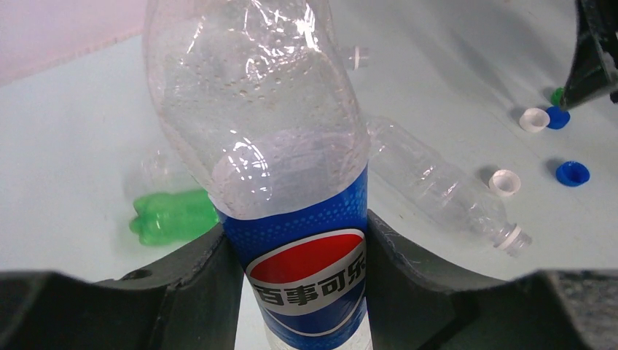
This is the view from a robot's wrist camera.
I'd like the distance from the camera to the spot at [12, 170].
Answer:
Approximately 17.5 inches
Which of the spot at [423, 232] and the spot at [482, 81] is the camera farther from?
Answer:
The spot at [482, 81]
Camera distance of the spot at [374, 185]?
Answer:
Approximately 15.4 inches
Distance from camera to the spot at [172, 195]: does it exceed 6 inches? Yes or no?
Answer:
Yes
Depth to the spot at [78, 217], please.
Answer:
Approximately 15.9 inches
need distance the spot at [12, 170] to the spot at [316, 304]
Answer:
Approximately 21.5 inches
